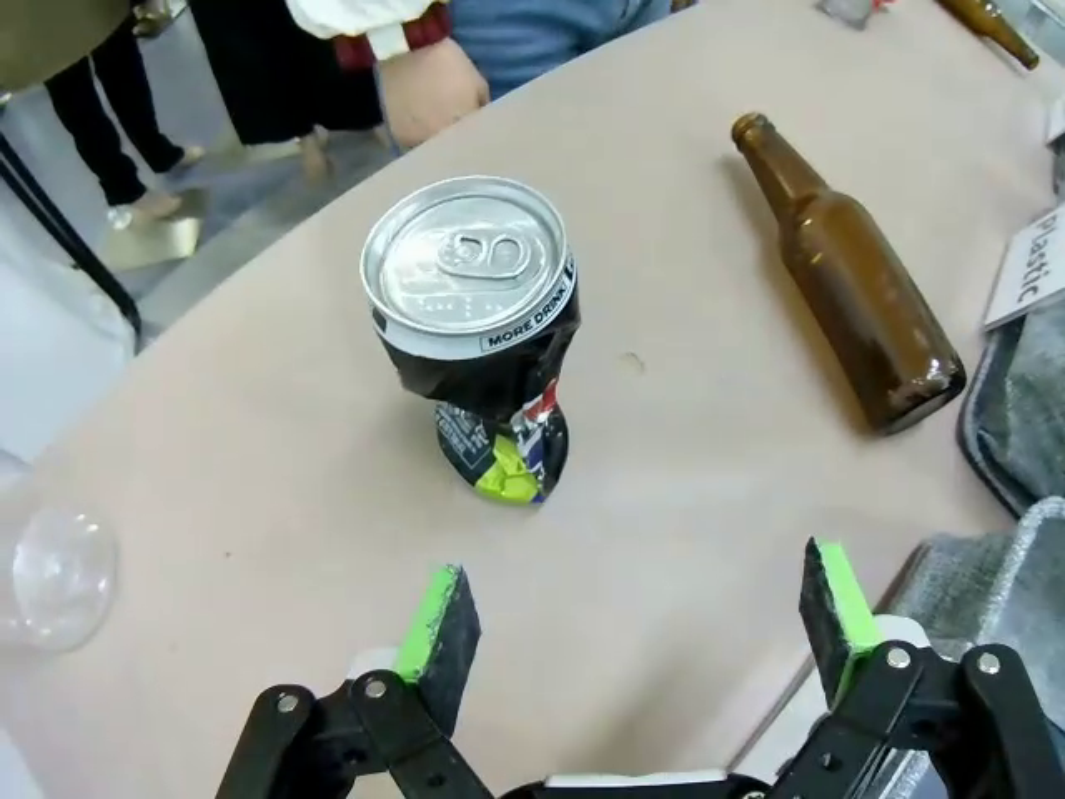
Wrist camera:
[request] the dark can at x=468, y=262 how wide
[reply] 0.049 meters wide.
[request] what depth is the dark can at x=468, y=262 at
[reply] I'd say 0.148 meters.
